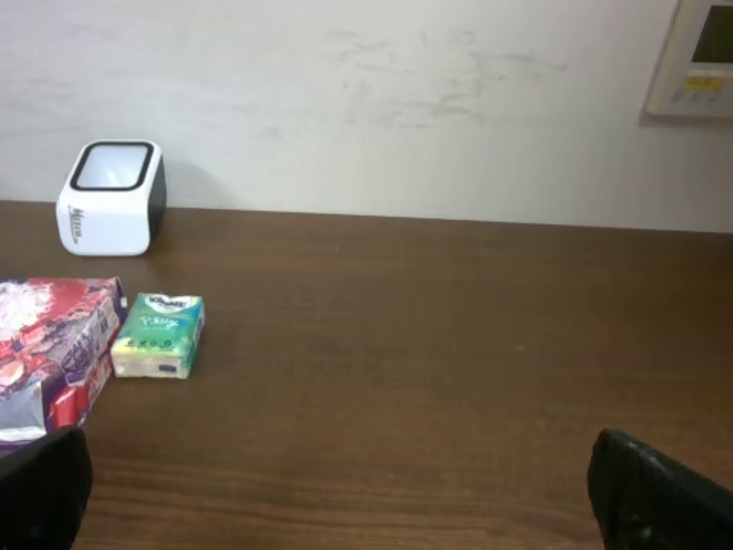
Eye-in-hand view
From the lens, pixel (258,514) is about 26 centimetres away.
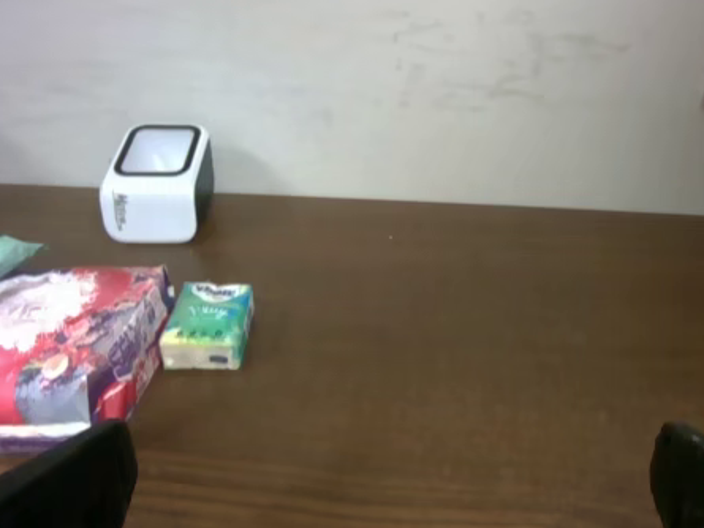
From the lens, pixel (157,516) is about 27 centimetres away.
